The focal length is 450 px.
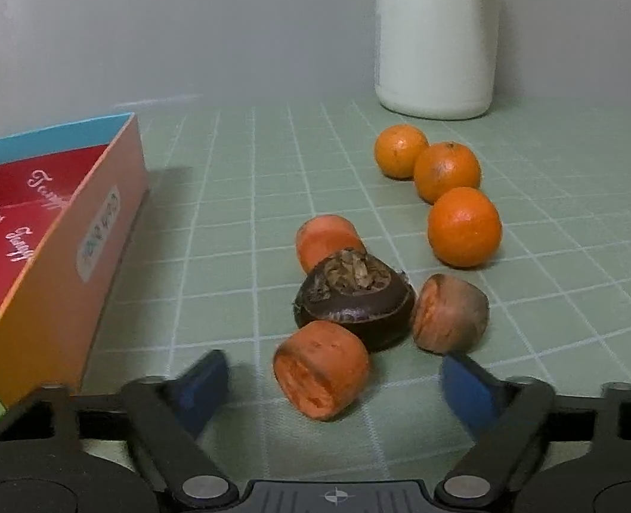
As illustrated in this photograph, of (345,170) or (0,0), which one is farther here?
(0,0)

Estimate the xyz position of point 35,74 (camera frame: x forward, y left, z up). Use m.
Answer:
(0.452, 0.361, 0.229)

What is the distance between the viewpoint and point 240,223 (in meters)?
0.261

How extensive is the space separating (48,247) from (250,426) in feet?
0.320

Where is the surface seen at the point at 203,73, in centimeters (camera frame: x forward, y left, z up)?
(48.4, 13.5, 21.6)

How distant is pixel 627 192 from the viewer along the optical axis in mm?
282

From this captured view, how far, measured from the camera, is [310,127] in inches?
16.12

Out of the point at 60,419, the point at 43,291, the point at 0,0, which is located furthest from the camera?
the point at 0,0

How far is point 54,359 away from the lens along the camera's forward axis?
137 millimetres

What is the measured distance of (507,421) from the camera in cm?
7.8

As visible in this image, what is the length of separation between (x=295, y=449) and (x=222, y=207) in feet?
0.589

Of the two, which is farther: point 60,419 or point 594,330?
point 594,330

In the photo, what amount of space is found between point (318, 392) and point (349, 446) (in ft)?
0.072

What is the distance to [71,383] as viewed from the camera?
14.9 centimetres

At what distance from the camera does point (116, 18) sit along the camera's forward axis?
43.4 cm

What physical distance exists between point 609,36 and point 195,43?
1.863 feet

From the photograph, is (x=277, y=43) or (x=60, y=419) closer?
(x=60, y=419)

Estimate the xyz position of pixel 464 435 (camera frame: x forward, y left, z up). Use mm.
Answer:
(135, -50, -60)

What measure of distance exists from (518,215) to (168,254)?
0.691ft

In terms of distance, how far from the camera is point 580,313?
0.181m

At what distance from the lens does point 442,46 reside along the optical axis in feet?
1.217

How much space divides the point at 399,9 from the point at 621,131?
290 millimetres

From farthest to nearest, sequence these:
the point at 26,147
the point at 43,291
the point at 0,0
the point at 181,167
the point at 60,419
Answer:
the point at 0,0 > the point at 181,167 > the point at 26,147 > the point at 43,291 > the point at 60,419
